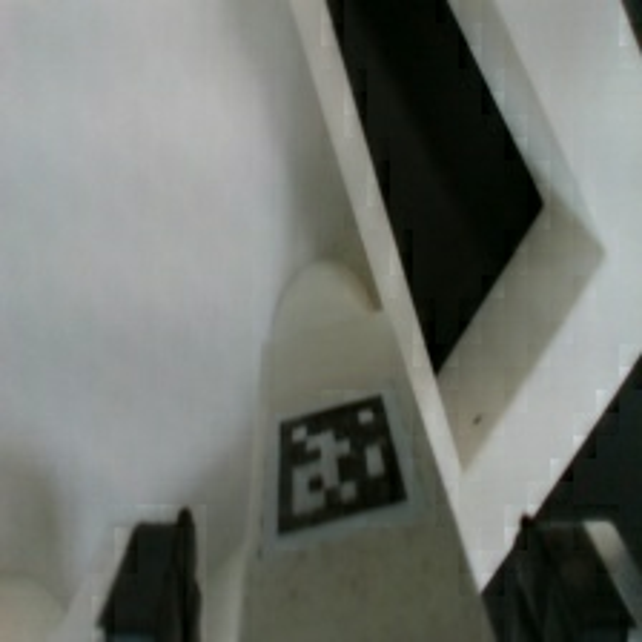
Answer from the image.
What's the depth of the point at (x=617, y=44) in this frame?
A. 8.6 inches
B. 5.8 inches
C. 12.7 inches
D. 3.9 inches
D
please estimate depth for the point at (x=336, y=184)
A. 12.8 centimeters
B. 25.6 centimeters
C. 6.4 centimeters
A
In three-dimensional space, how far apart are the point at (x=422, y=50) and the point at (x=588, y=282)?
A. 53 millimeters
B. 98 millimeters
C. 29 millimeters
A
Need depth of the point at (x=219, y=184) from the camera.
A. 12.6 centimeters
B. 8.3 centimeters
A
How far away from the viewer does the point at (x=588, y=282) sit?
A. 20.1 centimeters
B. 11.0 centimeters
B
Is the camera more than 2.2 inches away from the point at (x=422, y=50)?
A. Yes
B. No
A
